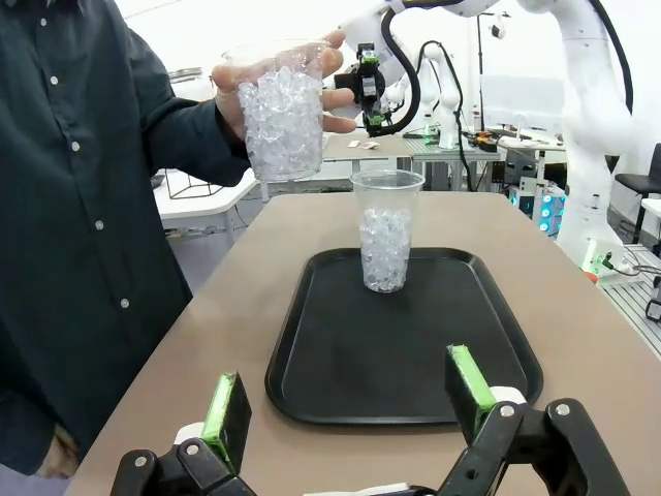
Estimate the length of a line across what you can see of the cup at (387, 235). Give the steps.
Actual size ≈ 16.0 cm
Edge pixels: (387, 171), (387, 292)
Size in the image = 292 − 171 = 121 px
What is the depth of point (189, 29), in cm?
333.6
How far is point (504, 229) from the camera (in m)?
0.667
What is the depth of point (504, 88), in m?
2.103
